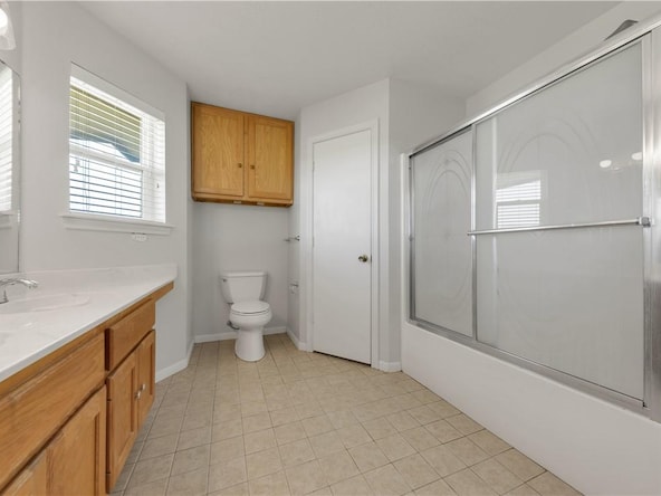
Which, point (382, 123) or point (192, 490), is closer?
point (192, 490)

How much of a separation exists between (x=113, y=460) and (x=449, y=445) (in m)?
1.48

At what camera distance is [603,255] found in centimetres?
113

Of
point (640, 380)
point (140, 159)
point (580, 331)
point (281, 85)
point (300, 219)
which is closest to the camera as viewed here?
point (640, 380)

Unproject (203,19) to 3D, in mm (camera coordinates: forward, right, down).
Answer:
(1644, -756, -1361)

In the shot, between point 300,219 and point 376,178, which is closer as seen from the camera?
point 376,178

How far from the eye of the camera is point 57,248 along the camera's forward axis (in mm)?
1478

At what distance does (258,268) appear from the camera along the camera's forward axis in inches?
123

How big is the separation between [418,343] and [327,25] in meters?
2.25

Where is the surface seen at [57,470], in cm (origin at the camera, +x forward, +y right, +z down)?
(69, -69, 56)

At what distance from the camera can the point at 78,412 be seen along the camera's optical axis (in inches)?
31.3

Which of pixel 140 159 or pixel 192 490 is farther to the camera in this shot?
pixel 140 159

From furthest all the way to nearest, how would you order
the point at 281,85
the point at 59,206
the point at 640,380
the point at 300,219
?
the point at 300,219
the point at 281,85
the point at 59,206
the point at 640,380

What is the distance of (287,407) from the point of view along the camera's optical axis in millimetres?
1751

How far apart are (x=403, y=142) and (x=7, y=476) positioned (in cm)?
253

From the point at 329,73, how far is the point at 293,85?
0.35m

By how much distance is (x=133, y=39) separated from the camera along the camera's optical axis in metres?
1.82

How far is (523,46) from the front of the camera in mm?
1918

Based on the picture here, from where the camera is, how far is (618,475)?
3.39ft

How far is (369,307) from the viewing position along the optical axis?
7.66 feet

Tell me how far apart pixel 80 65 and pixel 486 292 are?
2.69m

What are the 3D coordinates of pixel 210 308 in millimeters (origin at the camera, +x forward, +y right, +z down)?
(2941, -1281, 648)

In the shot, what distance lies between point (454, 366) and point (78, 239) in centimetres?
238
